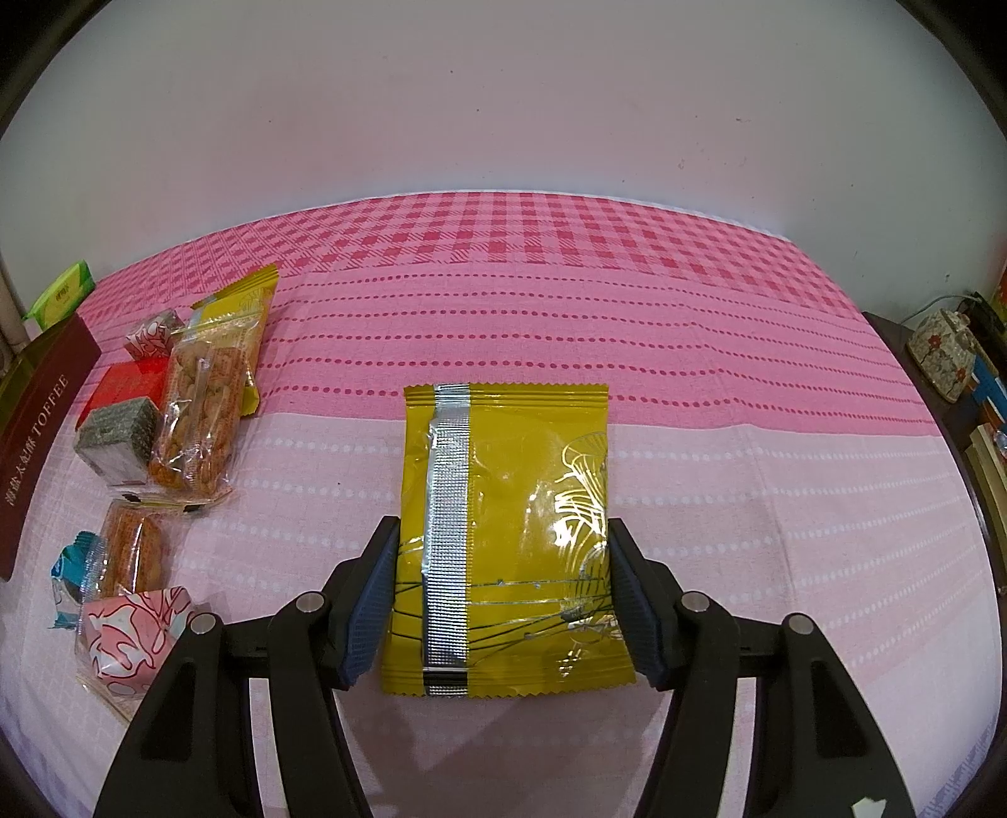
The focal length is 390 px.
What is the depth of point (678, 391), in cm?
16.6
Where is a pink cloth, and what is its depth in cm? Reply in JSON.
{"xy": [567, 302], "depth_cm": 20.7}
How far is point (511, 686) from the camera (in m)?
0.088
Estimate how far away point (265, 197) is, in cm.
32.2
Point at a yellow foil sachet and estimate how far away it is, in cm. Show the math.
Position in the image: (504, 535)
Edge pixels: (401, 541), (606, 541)
Span in the image = 606 − 401 = 205 px
Physical span ≈ 5.7 cm
Distance = focal length × physical span / span in the image = 390 × 5.7 / 205 = 10.8 cm
